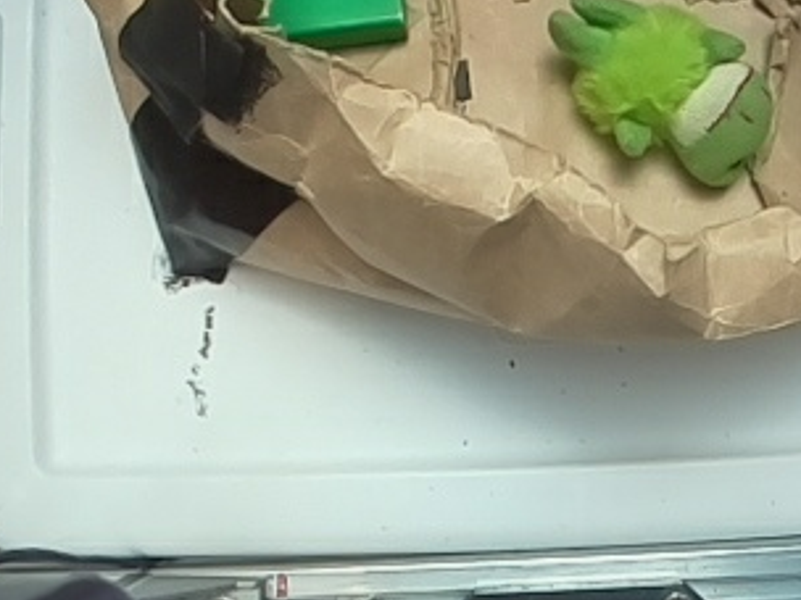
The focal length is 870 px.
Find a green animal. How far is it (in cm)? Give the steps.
Pixel: (665, 80)
Edge pixels: (557, 46), (770, 124)
Apparent size = √((770 − 557)² + (124 − 46)²) = 227 px
True size ≈ 7.4 cm
Distance = focal length × true size / apparent size = 870 × 7.4 / 227 = 28.4 cm
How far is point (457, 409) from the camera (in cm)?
30.1
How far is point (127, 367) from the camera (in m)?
0.304
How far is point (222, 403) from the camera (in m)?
0.303
